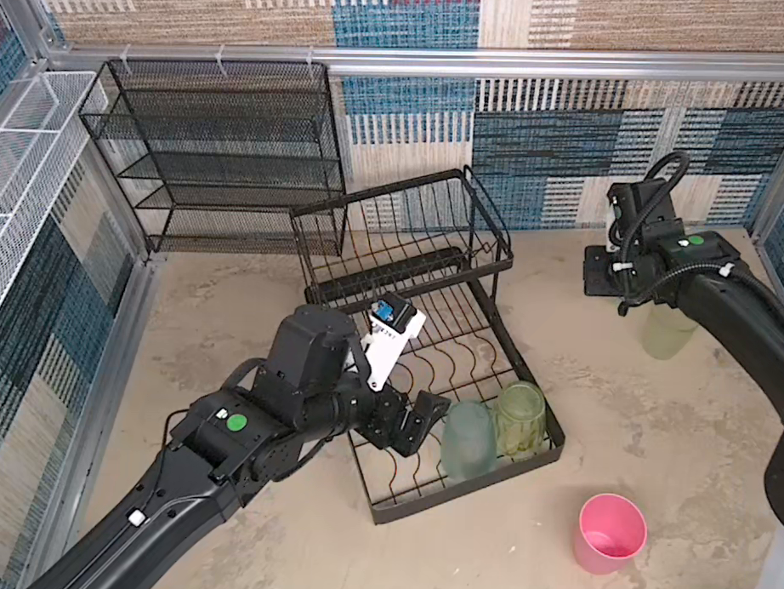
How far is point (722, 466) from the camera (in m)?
0.939
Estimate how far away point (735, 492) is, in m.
0.911
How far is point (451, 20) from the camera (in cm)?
94.6
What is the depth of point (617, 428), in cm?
98.0
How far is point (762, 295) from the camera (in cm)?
59.6
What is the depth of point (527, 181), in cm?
119.4
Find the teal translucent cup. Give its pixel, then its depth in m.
(469, 437), 0.832 m
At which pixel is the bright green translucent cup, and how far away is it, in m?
(520, 405), 0.891 m
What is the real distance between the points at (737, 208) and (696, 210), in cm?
7.8
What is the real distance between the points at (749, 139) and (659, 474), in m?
0.609
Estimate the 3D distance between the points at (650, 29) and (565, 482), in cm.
68.0
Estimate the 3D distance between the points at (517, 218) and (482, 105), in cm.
26.8
